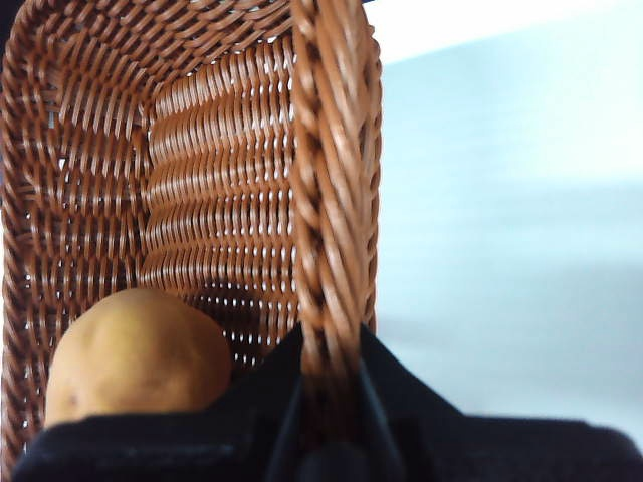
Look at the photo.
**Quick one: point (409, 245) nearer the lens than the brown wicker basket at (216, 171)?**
nope

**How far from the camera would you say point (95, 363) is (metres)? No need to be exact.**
roughly 0.15 metres

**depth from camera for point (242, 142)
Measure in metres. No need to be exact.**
roughly 0.21 metres

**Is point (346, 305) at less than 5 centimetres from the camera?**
nope

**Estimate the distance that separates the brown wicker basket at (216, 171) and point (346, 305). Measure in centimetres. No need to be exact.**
roughly 14 centimetres

